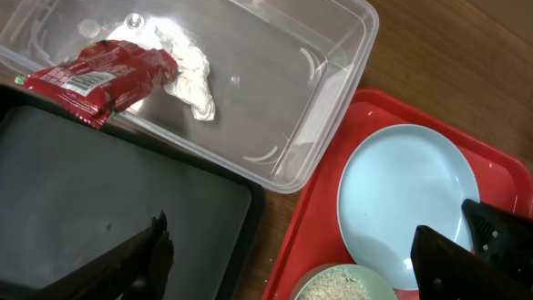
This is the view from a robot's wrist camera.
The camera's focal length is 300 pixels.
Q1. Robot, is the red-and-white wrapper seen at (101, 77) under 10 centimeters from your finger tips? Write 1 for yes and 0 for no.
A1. 0

